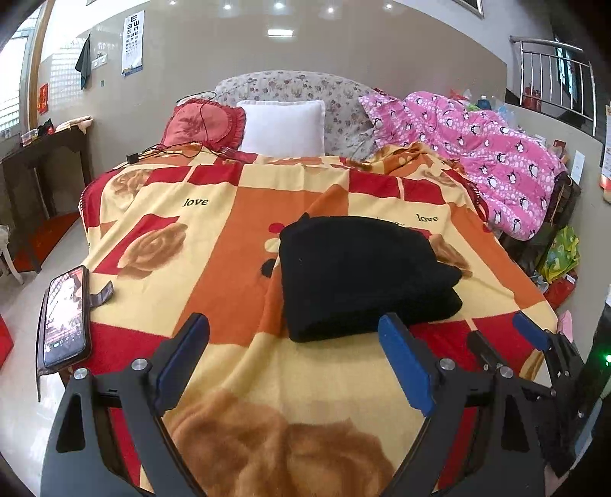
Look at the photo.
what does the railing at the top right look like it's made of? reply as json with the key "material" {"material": "metal"}
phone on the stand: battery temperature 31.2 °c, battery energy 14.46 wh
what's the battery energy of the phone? the phone's battery energy is 14.46 wh.
Tell me which of the bed blanket near (214, 245) and pixel (238, 153) sits nearer to the lens. bed blanket near (214, 245)
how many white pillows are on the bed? just one
Give me the depth of pixel (285, 92). Give it in m. A rough figure will do. Digits only. 0.95
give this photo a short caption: folded black cloth on a bed
